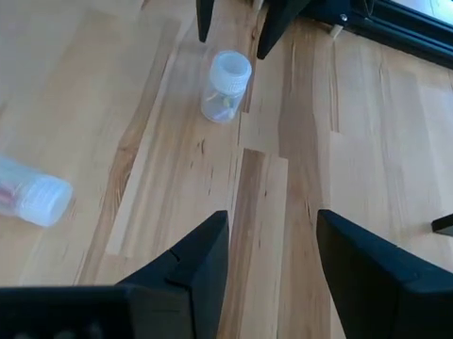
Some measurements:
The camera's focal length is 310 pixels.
The white cap at x=230, y=66 measures 31 millimeters across.
The estimated depth of the white cap at x=230, y=66 from the camera is 244 millimeters.
